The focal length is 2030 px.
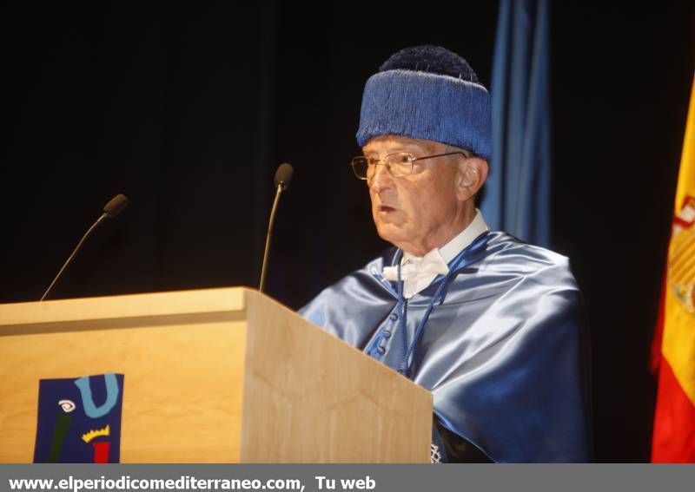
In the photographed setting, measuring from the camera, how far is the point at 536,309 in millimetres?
6410

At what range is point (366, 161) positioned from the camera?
738 cm

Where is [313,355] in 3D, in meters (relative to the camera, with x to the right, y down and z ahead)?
(-0.07, 0.22, 4.14)

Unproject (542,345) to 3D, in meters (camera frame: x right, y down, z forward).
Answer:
(0.60, 0.31, 6.25)

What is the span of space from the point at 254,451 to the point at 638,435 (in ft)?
14.1

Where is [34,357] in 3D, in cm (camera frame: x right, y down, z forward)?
(-69, 24, 445)

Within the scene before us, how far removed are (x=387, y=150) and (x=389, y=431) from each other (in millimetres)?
2578

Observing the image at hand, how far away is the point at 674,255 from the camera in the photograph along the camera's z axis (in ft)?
23.6

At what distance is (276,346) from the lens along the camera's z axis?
3904 mm

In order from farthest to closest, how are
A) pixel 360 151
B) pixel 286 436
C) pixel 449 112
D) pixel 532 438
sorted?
1. pixel 360 151
2. pixel 449 112
3. pixel 532 438
4. pixel 286 436

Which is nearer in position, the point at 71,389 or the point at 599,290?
the point at 71,389

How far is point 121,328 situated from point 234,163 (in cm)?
522

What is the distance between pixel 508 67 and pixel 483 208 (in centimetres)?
60

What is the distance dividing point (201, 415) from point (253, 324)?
214 millimetres

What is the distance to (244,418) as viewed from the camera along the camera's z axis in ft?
12.2

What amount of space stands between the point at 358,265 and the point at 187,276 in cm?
83

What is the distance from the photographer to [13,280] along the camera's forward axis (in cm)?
943

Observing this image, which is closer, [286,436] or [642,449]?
[286,436]

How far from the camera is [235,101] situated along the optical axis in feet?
31.0

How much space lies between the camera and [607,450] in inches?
307

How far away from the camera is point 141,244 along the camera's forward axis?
9.28 m

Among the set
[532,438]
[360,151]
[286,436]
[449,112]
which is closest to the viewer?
[286,436]

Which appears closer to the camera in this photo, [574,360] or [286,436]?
[286,436]
